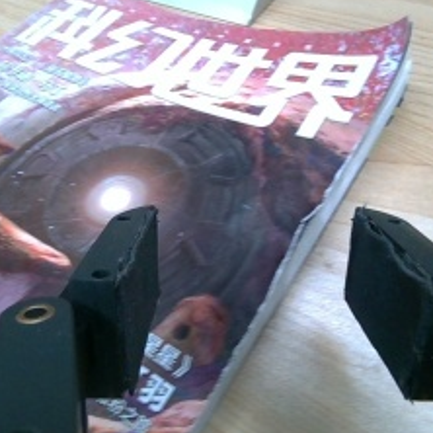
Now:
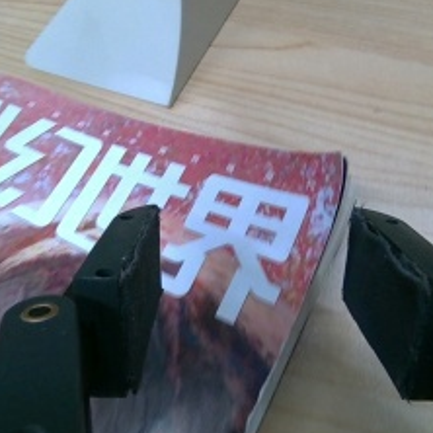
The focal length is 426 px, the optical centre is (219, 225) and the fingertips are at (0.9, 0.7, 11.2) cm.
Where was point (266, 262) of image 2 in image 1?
[340, 98]
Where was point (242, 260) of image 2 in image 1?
[319, 100]
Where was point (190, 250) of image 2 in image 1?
[272, 98]
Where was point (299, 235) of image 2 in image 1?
[368, 79]
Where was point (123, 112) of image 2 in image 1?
[212, 19]
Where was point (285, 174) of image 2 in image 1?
[356, 45]
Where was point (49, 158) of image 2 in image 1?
[146, 45]
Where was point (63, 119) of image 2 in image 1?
[159, 22]
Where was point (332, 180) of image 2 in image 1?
[398, 39]
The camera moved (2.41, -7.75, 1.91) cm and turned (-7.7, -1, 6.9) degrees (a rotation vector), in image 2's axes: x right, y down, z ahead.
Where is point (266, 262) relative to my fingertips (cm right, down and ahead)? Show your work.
In image 1: (340, 98)
Lens distortion: small
With the camera's turn undone = (340, 98) rotated by (7.7, 1, -6.9) degrees = (334, 17)
Shift in y = 17 - 262 = -245 px
Pixels from centre = 17 - 225 = -208 px
Depth = (focal length * move down - pixels from centre * move ahead) / shift = (426 * (-7.75) - (-208) * 1.91) / (-245) = (-3301.5 - (-397.28)) / (-245) = -2904.22 / (-245) = 11.9 cm
Right of the camera = (x - centre x) * depth / focal length = (266 - 219) * 11.9 / 426 = 1.3 cm
Down from the camera = (y - centre y) * depth / focal length = (262 - 225) * 11.9 / 426 = 1.0 cm
From the fingertips = (right, down, depth) - fingertips = (1.3, 1.0, 11.9) - (0.9, 0.7, 11.2) = (0.4, 0.3, 0.7) cm
Is that point where the fingertips would close? yes
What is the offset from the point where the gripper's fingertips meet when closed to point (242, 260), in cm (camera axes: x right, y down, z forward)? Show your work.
In image 1: (319, 100)
Lens distortion: small
With the camera's turn undone = (319, 100) rotated by (7.7, 1, -6.9) degrees = (312, 22)
Shift in y = 22 - 260 = -238 px
Pixels from centre = 22 - 225 = -203 px
Depth = (focal length * move down - pixels from centre * move ahead) / shift = (426 * (-7.75) - (-203) * 1.91) / (-238) = (-3301.5 - (-387.73)) / (-238) = -2913.77 / (-238) = 12.2 cm
Right of the camera = (x - centre x) * depth / focal length = (242 - 219) * 12.2 / 426 = 0.7 cm
Down from the camera = (y - centre y) * depth / focal length = (260 - 225) * 12.2 / 426 = 1.0 cm
From the fingertips = (right, down, depth) - fingertips = (0.7, 1.0, 12.2) - (0.9, 0.7, 11.2) = (-0.2, 0.3, 1.0) cm
Is that point where the fingertips would close? maybe
